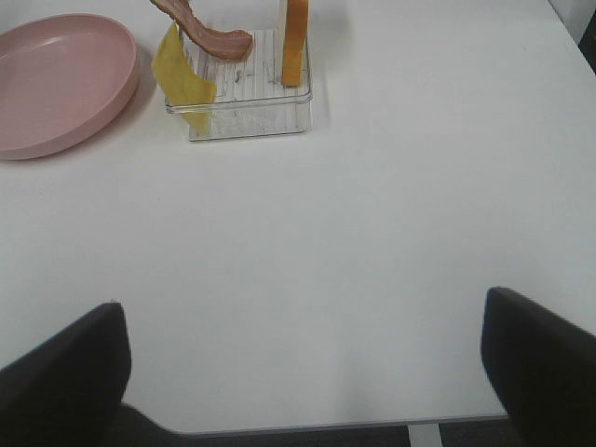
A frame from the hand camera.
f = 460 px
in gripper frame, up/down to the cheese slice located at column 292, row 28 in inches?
2.8 inches up.
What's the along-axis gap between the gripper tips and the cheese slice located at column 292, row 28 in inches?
14.1 inches.
